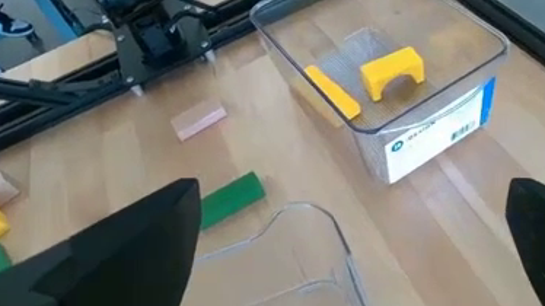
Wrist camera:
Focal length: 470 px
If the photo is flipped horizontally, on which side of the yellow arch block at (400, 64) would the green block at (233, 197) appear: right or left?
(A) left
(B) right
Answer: B
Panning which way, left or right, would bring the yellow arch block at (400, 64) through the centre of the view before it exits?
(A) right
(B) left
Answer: A
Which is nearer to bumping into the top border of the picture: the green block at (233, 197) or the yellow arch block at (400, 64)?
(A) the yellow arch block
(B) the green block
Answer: A
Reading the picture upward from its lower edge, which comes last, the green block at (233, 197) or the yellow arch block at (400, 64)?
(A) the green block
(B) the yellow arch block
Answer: B
